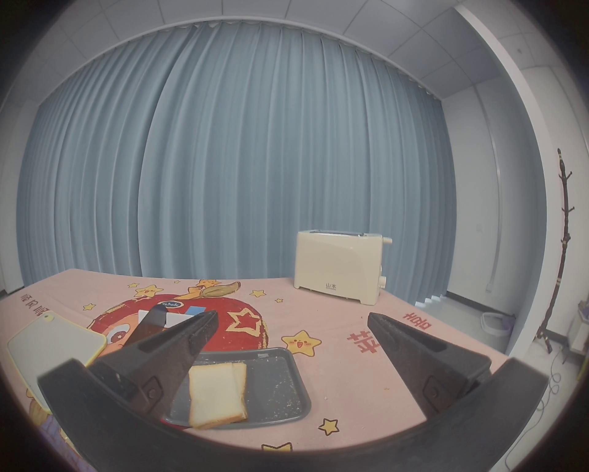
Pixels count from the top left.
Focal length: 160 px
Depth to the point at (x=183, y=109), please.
~72.5 cm
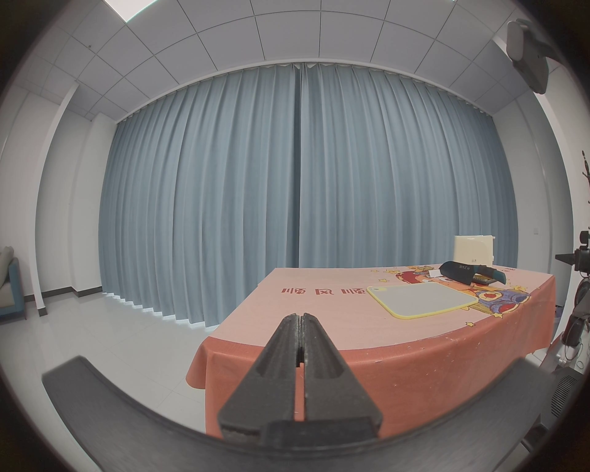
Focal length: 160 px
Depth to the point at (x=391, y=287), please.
~42.0 cm
